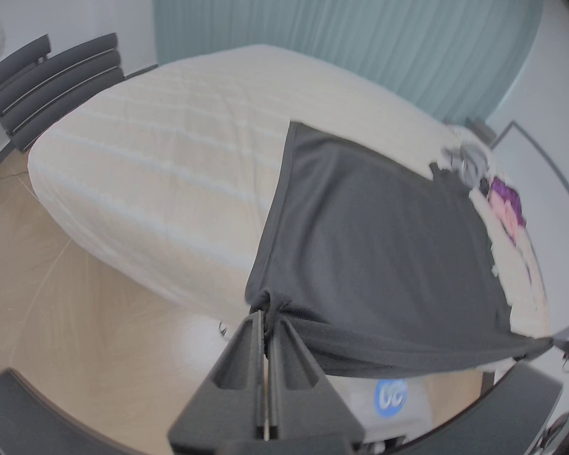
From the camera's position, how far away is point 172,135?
24.2cm

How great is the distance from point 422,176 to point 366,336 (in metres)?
0.401

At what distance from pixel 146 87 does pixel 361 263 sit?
0.590 m

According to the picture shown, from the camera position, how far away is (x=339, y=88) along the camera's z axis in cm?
59.7

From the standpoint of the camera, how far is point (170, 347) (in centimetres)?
41.7

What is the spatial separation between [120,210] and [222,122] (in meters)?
0.221

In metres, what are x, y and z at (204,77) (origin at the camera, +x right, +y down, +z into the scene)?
(-0.214, -0.421, 0.395)

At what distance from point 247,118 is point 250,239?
0.817 feet

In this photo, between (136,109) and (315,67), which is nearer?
(136,109)

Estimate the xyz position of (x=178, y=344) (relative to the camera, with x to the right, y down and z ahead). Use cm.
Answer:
(-30.0, 34.5, 42.9)

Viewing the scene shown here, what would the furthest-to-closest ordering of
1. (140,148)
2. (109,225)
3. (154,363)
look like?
(154,363), (140,148), (109,225)

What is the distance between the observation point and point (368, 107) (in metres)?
0.556

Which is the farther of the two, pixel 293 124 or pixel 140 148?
pixel 293 124

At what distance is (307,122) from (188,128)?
0.239 metres

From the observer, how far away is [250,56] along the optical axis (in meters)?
0.630

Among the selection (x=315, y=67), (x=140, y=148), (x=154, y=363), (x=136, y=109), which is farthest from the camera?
(x=315, y=67)

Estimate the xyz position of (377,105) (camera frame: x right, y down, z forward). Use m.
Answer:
(0.380, -0.482, 0.618)

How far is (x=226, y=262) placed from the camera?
18.3 centimetres

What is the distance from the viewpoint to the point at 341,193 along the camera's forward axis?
0.855ft

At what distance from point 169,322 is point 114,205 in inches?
17.32

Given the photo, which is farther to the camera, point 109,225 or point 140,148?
point 140,148

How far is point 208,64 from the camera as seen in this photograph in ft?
1.539

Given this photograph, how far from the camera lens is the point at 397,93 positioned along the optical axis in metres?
1.224
